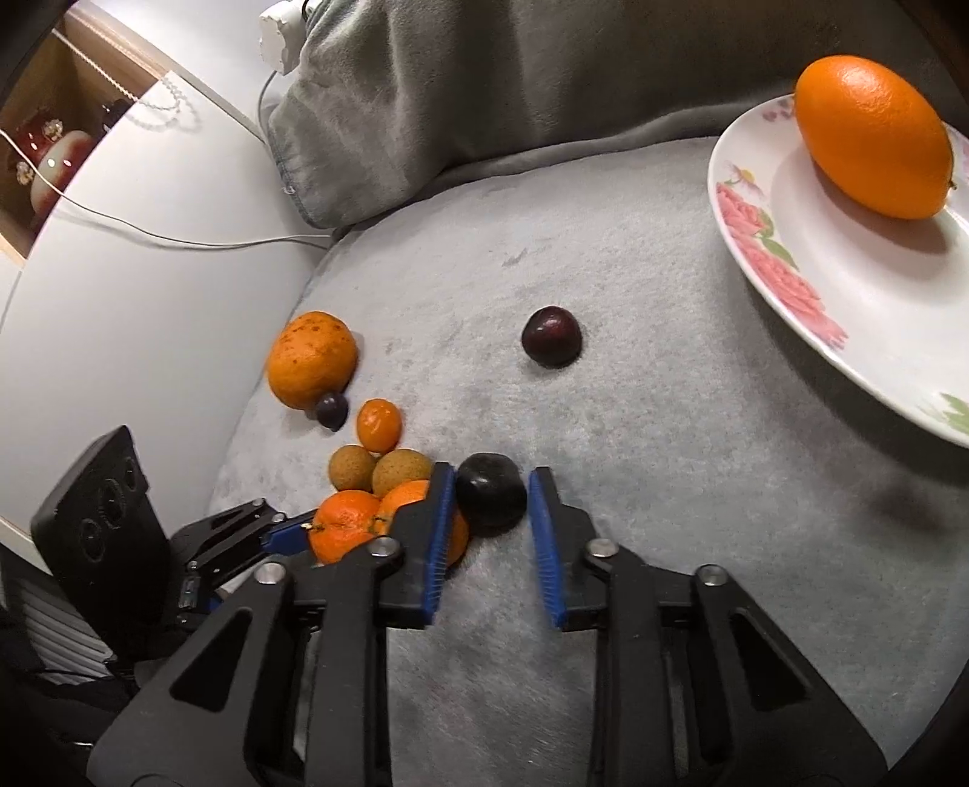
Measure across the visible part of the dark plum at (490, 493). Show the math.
Physical span ≈ 3.0 cm
Opposite edges: (475, 453), (505, 532)
Span in the image = √((505 - 475)² + (532 - 453)²) = 85 px
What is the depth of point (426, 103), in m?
0.210
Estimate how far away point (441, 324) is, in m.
0.205
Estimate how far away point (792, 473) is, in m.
0.075
